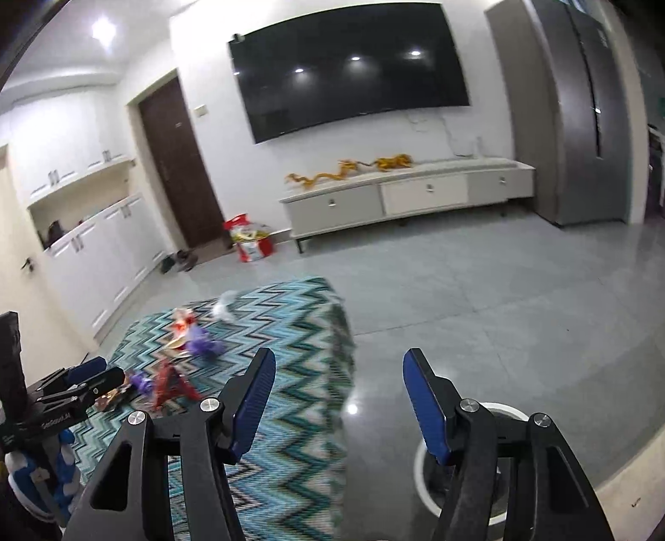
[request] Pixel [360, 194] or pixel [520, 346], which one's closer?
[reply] Pixel [520, 346].
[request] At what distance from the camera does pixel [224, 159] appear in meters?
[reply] 1.78 meters.
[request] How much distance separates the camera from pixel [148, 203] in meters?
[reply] 2.38 meters.
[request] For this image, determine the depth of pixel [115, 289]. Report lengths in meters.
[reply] 1.83 meters.
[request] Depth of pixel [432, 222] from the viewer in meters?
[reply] 1.75 meters.
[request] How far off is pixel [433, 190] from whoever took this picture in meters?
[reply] 1.56 meters.
